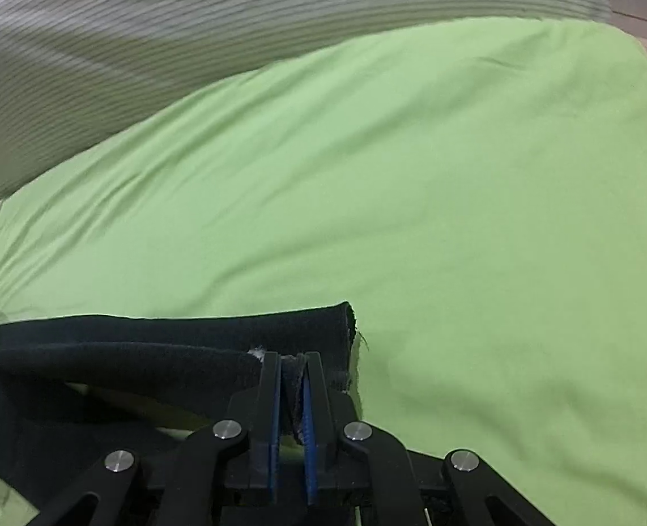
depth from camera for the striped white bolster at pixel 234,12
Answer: Looks like 11.3 in.
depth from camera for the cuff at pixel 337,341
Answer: Looks like 6.4 in.
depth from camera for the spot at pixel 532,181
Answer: Looks like 7.6 in.
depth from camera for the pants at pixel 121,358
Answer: Looks like 5.8 in.
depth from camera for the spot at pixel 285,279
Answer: Looks like 8.3 in.
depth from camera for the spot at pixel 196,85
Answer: Looks like 13.7 in.
